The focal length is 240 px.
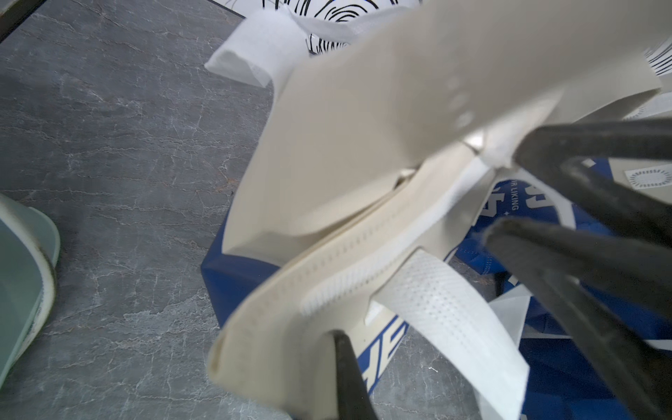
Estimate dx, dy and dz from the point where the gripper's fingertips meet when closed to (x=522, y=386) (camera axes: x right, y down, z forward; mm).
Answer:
(67, 8, -12)

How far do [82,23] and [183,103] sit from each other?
0.479 ft

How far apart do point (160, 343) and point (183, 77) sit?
30.8 cm

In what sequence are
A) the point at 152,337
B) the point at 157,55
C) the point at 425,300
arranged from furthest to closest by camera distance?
the point at 157,55
the point at 152,337
the point at 425,300

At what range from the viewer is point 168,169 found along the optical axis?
0.896ft

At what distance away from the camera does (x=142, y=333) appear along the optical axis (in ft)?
0.71

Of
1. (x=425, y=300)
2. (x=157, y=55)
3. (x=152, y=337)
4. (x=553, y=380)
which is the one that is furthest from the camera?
(x=157, y=55)

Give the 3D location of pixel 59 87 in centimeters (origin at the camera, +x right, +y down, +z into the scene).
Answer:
(-30.3, -12.9, 25.8)

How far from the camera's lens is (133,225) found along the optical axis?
0.24m

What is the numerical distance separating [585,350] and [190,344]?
0.28m

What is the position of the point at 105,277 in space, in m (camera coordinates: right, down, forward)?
(-0.216, 0.057, 0.221)

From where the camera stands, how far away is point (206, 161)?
29.3 centimetres

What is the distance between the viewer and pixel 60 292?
20.6 cm

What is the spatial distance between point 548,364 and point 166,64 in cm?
63.0

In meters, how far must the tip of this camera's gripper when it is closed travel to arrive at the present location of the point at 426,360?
0.29

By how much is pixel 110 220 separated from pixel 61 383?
0.13 metres

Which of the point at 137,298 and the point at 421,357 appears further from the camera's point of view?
the point at 421,357

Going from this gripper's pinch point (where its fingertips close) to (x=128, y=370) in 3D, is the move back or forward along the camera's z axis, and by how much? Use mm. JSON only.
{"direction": "forward", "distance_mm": 111}

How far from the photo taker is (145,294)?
22.8 centimetres

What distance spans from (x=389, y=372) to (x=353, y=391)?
27.6cm

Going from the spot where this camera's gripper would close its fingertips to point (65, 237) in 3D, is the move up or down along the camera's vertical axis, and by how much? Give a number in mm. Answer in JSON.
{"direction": "up", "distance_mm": 28}

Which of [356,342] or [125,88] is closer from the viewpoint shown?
[356,342]

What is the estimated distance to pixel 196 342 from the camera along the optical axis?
9.06 inches

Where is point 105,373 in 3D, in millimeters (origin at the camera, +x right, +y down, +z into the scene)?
(-195, 129, 200)

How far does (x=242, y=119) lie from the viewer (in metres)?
0.33

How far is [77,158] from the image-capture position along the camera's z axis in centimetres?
24.3

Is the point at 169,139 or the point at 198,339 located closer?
the point at 198,339
